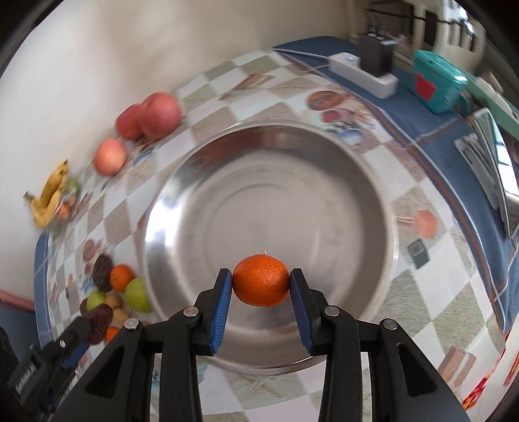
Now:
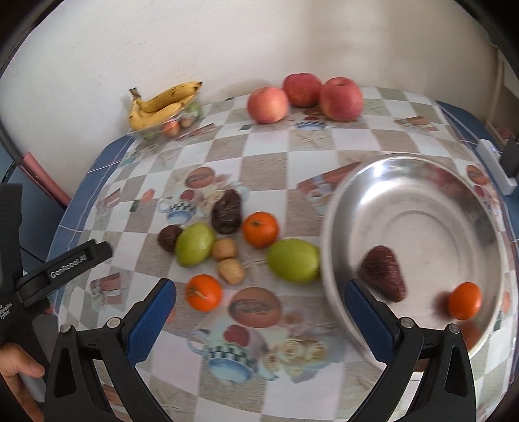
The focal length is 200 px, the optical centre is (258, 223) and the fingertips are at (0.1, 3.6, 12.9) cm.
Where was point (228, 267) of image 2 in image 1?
[115, 316]
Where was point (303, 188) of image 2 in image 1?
[141, 225]
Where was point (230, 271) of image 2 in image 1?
[116, 319]
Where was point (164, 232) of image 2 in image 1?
[81, 307]
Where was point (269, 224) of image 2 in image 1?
[121, 274]
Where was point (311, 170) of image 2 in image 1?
[143, 206]
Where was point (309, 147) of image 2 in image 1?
[139, 183]
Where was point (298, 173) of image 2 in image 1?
[136, 214]
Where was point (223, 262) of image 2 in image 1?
[113, 313]
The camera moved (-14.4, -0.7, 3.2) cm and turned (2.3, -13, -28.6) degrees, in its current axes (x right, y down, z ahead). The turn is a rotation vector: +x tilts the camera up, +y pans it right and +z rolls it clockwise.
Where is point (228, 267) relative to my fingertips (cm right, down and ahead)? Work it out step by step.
In image 1: (115, 316)
Lens distortion: too large to triangulate
Depth by eye ≈ 18.6 cm
Right of the camera ≈ -2.9 cm
Down from the camera ≈ 4.3 cm
From the fingertips = (right, down, depth) - fingertips = (-2.9, 4.3, 18.6) - (0.1, 3.6, 12.9) = (-3.0, 0.7, 5.7) cm
Between the fingers? no
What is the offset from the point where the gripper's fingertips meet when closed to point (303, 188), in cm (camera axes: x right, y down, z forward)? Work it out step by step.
In image 1: (141, 225)
Lens distortion: too large to triangulate
Depth by eye ≈ 23.5 cm
Right of the camera ≈ 5.5 cm
Down from the camera ≈ -4.2 cm
From the fingertips = (right, down, depth) - fingertips = (5.5, -4.2, 23.5) - (0.1, 3.6, 12.9) = (5.4, -7.8, 10.6) cm
Between the fingers? no
